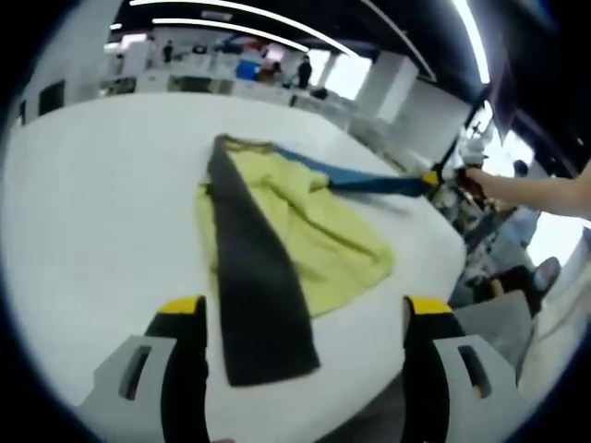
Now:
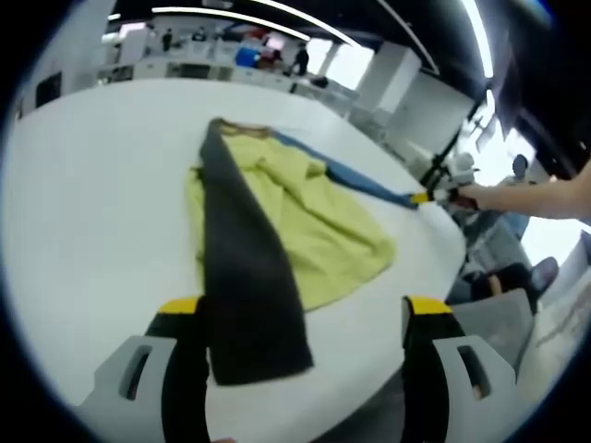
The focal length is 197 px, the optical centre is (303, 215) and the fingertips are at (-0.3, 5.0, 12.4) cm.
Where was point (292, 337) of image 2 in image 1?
[299, 341]
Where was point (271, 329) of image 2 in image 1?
[280, 334]
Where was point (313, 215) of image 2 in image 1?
[317, 227]
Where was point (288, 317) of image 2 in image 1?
[295, 323]
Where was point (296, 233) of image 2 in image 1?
[302, 244]
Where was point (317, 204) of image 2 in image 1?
[320, 217]
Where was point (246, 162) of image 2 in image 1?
[252, 178]
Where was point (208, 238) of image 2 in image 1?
[220, 251]
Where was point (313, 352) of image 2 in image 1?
[319, 354]
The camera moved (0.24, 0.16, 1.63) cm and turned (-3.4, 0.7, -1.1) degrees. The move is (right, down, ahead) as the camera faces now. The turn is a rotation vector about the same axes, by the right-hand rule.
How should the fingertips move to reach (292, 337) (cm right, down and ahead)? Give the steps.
Same point in image 1: (299, 341)
Lens distortion: too large to triangulate
Depth ≈ 14.9 cm
Right of the camera ≈ -1.0 cm
Down from the camera ≈ 10.7 cm
Offset = (right, down, depth) − fingertips = (-1.0, 10.7, 14.9) − (-0.3, 5.0, 12.4) = (-0.7, 5.7, 2.5) cm
Between the fingers? no
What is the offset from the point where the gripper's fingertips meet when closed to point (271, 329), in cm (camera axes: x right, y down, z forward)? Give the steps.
Same point in image 1: (280, 334)
Lens distortion: too large to triangulate
Depth ≈ 14.4 cm
Right of the camera ≈ -2.7 cm
Down from the camera ≈ 9.6 cm
Offset = (right, down, depth) − fingertips = (-2.7, 9.6, 14.4) − (-0.3, 5.0, 12.4) = (-2.4, 4.6, 2.0) cm
Between the fingers? no
